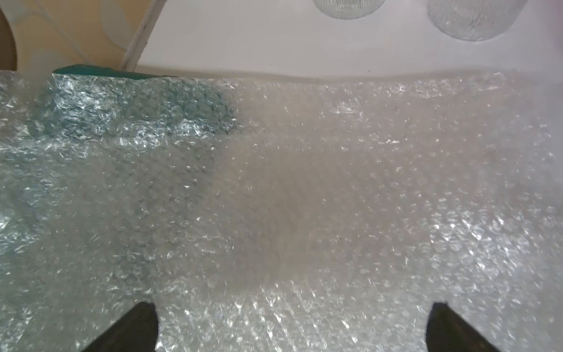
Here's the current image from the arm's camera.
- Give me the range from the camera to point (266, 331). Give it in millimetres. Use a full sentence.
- The distance between the lens and point (266, 331) is 208 millimetres.
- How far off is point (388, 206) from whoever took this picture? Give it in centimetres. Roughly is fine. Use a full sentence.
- The range from the camera to point (388, 206) is 22 centimetres.
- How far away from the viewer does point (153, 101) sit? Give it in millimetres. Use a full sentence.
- Looking through the camera, point (153, 101) is about 215 millimetres away.
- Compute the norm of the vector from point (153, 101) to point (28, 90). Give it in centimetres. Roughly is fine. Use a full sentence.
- From point (153, 101) to point (28, 90) it is 7 centimetres.
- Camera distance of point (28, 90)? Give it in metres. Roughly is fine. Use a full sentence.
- The camera is separated from point (28, 90) by 0.19 metres.
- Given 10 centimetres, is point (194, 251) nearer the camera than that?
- no
